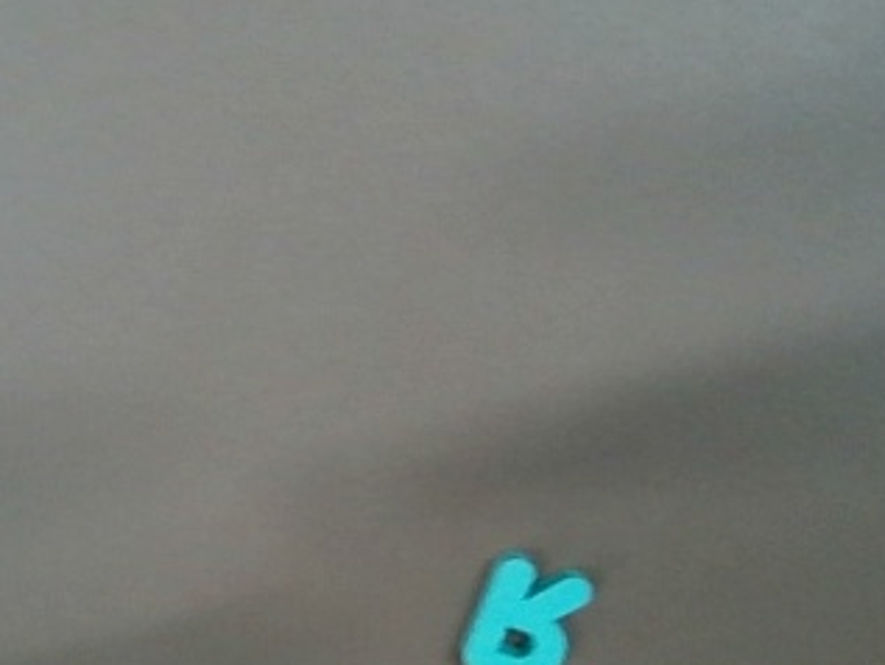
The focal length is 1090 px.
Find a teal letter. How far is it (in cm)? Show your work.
Location: (517, 641)
Edges: (480, 603), (568, 639)
Size in the image = sqrt((568 - 480)**2 + (639 - 603)**2) = 95 px
Actual size ~ 2.6 cm
Distance from the camera = focal length * actual size / size in the image = 1090 * 2.6 / 95 = 29.8 cm
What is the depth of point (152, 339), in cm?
28.0
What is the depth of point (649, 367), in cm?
28.1
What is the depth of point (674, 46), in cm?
26.5
